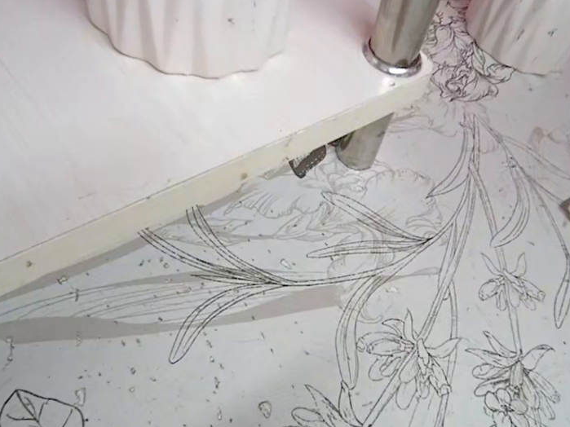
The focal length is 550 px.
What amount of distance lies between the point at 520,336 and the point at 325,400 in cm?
11.0

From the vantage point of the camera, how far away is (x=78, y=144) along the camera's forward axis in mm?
206

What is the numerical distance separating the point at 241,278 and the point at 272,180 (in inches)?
2.47

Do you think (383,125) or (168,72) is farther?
(383,125)

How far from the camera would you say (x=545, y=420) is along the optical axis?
23.9 cm

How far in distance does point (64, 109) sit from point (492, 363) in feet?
0.693

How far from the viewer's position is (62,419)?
21.0cm

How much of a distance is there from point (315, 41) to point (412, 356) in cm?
14.9

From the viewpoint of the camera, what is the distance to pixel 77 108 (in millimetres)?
217

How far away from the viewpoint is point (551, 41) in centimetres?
39.2

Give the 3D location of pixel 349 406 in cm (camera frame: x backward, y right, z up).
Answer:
(-23.0, 2.8, -7.8)

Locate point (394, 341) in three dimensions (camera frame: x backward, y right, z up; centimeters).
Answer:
(-25.2, 5.2, -5.7)

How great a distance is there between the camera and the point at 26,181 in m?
0.193

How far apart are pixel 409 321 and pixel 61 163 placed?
0.535 feet

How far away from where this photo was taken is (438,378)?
244mm

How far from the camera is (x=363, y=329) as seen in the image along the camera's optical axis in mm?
253

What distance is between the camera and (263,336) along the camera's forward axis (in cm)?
24.3

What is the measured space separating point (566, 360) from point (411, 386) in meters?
0.088

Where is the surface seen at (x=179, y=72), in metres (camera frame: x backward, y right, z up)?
(-0.236, -0.042, 0.054)
